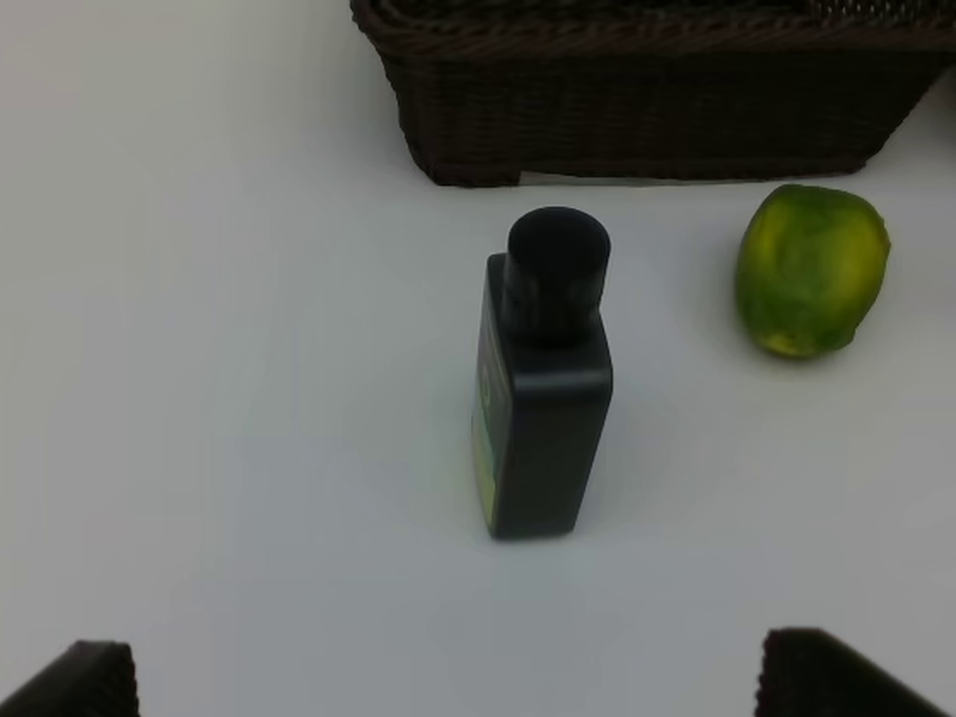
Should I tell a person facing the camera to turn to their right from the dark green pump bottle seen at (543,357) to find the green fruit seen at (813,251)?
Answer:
no
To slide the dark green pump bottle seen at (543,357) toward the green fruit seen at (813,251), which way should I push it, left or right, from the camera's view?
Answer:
right
